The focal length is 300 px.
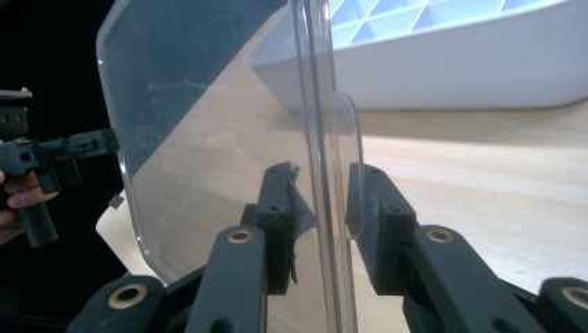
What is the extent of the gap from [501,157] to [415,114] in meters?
0.081

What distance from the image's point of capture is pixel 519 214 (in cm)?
17.6

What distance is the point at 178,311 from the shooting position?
0.063m

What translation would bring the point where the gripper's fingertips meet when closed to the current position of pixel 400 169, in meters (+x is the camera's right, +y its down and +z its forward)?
(0.077, -0.006, 0.128)

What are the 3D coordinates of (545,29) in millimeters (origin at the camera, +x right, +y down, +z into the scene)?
(130, -71, 154)

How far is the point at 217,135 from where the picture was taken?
184 millimetres

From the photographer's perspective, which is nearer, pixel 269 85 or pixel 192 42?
pixel 269 85

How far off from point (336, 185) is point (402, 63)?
17.0 centimetres

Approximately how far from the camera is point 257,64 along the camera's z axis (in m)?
0.131

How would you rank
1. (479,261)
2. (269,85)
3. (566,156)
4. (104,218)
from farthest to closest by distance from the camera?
(104,218) > (566,156) > (269,85) > (479,261)

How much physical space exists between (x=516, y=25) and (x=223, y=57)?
0.156 metres

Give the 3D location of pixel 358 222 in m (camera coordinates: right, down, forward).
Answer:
(0.019, 0.016, 0.088)

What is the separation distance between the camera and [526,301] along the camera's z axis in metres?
0.059

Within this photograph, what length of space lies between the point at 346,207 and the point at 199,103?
0.138 metres

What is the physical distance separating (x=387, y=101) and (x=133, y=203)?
283 mm

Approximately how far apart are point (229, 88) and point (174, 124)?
81mm

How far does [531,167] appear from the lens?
0.616ft

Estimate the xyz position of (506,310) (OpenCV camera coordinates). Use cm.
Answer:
(3.5, 2.4, 4.9)

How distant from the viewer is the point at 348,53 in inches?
9.27

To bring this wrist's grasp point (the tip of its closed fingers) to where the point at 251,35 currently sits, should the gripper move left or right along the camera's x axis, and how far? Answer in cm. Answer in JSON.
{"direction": "left", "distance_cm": 2.6}

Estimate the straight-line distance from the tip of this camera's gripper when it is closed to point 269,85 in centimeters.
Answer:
4.8

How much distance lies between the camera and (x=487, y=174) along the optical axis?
20.0 centimetres

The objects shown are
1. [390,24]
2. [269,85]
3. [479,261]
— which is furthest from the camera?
[390,24]

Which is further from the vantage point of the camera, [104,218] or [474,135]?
[104,218]

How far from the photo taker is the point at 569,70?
0.166 m

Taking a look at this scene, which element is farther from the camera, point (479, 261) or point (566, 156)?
point (566, 156)

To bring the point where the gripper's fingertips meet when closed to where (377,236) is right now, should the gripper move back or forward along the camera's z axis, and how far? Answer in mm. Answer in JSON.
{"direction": "back", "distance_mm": 34}
